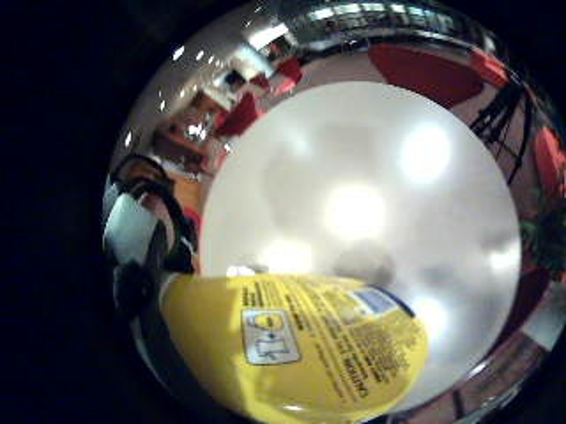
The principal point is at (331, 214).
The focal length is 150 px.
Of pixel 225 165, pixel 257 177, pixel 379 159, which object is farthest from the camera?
pixel 225 165

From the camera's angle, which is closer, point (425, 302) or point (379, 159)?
point (425, 302)

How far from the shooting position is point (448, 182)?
149mm

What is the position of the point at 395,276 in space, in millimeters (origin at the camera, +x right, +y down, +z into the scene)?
(80, 79, 162)

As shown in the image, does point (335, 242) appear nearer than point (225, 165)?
Yes

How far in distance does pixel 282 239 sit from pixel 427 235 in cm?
22.7

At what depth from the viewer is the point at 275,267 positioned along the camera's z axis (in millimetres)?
242

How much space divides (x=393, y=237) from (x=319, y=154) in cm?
18.7

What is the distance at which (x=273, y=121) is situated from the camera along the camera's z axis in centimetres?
35.3

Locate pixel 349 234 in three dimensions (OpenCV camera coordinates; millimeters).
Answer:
(24, 28, 199)

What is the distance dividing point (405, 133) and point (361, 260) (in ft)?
0.69

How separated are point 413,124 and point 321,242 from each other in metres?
0.25

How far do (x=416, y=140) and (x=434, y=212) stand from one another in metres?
0.12

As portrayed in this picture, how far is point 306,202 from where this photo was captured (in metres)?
0.24

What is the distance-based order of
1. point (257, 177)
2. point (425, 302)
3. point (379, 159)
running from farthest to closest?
1. point (257, 177)
2. point (379, 159)
3. point (425, 302)

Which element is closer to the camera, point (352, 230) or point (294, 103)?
point (352, 230)

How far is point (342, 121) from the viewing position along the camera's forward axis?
24.5 centimetres

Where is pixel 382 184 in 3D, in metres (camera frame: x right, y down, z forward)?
(0.071, -0.041, 0.192)

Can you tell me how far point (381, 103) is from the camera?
0.728 ft

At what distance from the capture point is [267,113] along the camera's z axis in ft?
1.26

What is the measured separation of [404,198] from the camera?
176 millimetres

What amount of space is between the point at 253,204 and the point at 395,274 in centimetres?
30.9

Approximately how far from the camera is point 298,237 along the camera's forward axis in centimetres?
23.3
